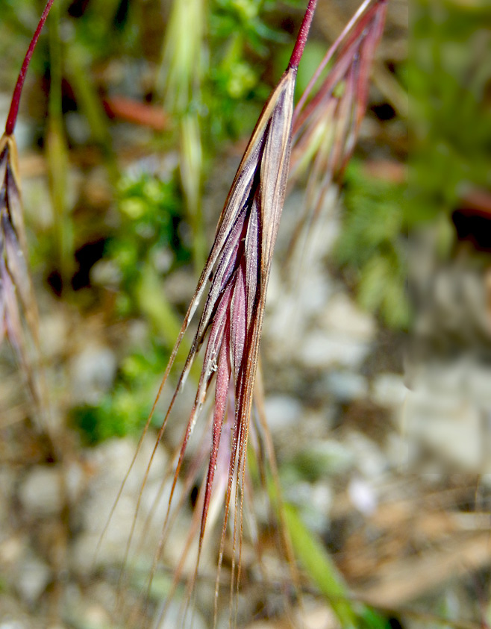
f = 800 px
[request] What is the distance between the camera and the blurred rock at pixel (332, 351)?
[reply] 13.8 centimeters
